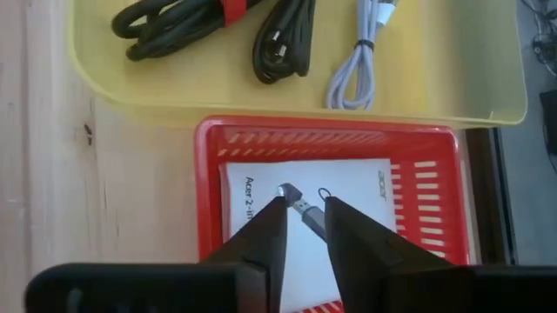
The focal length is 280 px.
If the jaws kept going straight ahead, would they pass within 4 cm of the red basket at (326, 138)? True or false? True.
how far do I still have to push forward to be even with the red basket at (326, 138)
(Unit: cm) 3.8 cm.
